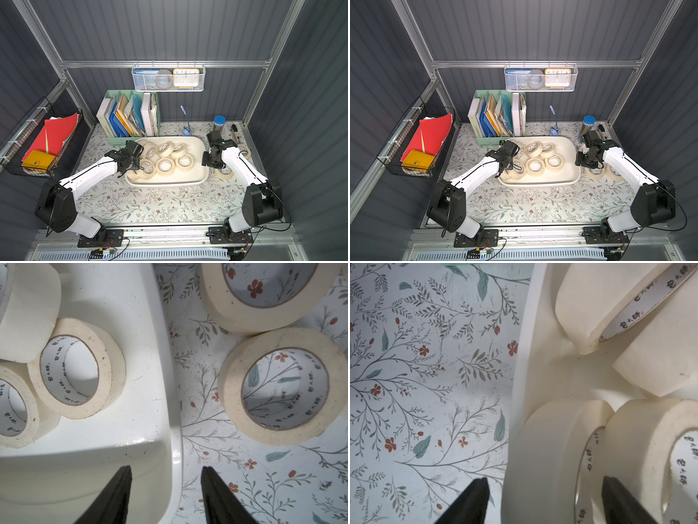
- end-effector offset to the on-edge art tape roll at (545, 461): right: 1 mm, up: 15 mm and forward: 2 mm
